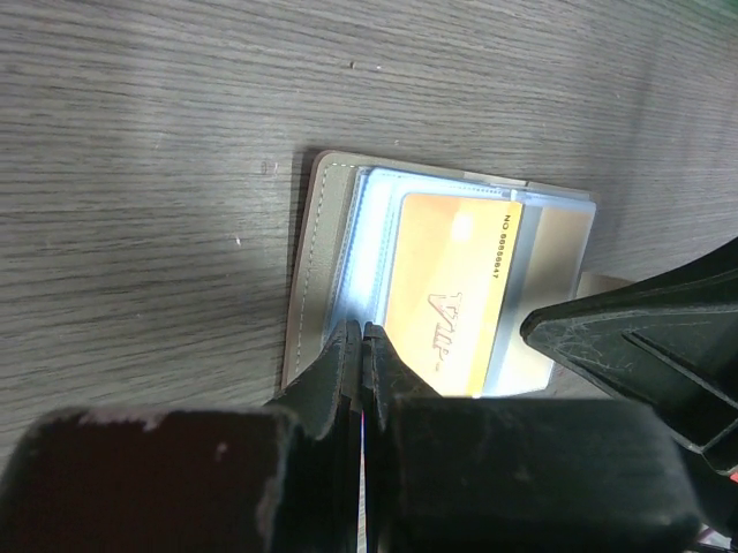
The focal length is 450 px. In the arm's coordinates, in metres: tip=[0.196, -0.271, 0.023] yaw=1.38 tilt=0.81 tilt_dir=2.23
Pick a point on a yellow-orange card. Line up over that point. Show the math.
Yellow-orange card: at (450, 288)
Spot straight below the gripper: (342, 323)
Error right in the image: about 0.038 m
Error up in the image: about 0.009 m
Image right, in the arm's axes = (cos(yaw), sin(yaw)) = (cos(1.38), sin(1.38)) = (0.190, 0.982)
Image up, in the arm's axes = (-sin(yaw), cos(yaw)) = (-0.982, 0.190)
Move = error right * image right + error up * image up = 0.038 * (0.190, 0.982) + 0.009 * (-0.982, 0.190) = (-0.002, 0.039) m
New position = tip + move = (0.196, -0.271) + (-0.002, 0.039) = (0.194, -0.232) m
Distance to move = sqrt((-0.002)^2 + 0.039^2) = 0.039 m
Lined up before moving (within 0.02 m)? 0.039 >= 0.02, so no
